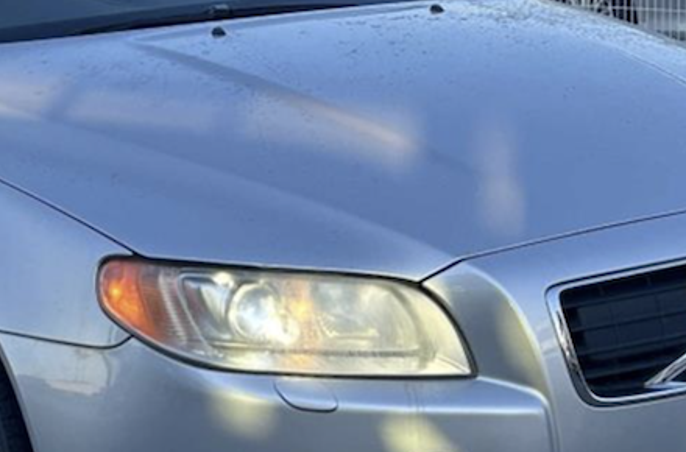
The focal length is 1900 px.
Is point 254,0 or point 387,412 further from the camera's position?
point 254,0

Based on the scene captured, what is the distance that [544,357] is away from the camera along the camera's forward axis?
9.76 feet

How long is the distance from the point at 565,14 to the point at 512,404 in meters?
1.57

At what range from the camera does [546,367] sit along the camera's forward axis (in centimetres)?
298

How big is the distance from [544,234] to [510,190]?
5.2 inches

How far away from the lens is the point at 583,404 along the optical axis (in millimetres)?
3006

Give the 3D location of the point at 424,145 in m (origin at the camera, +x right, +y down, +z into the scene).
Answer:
(0.14, -0.14, 3.30)

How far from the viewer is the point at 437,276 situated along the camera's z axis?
2.98 meters

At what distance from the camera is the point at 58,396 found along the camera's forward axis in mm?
3079

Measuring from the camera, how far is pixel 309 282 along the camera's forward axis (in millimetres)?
2998

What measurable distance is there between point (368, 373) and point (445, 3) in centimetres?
155

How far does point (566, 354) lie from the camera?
9.81ft

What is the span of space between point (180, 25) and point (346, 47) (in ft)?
1.32

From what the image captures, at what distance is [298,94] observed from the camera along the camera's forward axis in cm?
353

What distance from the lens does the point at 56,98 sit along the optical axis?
3525mm

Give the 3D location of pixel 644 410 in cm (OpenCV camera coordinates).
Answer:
(48, 29, 306)

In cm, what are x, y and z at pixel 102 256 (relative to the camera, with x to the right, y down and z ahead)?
(-39, 5, 306)

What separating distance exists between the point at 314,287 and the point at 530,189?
0.43 m

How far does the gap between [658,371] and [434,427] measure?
1.28 ft
